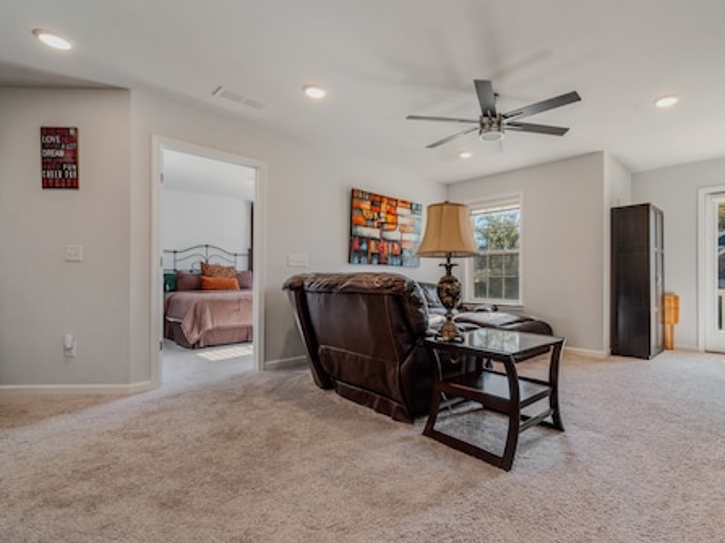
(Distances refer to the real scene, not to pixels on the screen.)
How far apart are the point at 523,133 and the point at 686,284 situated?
294cm

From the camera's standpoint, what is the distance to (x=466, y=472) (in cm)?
165

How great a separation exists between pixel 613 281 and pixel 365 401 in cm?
329

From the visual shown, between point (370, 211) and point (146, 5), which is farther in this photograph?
point (370, 211)

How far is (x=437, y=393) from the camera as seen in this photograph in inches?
80.5

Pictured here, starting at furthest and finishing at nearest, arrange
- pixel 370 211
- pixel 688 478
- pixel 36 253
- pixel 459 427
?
pixel 370 211
pixel 36 253
pixel 459 427
pixel 688 478

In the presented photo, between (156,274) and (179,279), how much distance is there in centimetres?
345

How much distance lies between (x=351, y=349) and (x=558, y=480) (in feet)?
4.96

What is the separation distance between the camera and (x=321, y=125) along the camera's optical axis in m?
3.86

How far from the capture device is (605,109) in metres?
3.02

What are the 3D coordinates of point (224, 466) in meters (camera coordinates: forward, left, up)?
(1.91, 0.62, -0.93)

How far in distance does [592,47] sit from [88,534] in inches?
136

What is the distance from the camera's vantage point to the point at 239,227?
800 centimetres

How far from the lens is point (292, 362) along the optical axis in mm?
4048

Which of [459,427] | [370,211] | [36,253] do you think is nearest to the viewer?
[459,427]

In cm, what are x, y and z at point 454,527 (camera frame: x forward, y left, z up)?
(128, -34, -92)

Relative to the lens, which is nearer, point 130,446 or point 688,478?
point 688,478

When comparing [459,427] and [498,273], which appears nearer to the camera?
[459,427]

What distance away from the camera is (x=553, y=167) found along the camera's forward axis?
4463 mm

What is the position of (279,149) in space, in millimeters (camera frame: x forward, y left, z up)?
(4129, 783, 1237)

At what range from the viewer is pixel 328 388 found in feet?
10.3

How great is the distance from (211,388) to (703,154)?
18.9 ft

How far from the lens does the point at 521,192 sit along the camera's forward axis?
4.84m
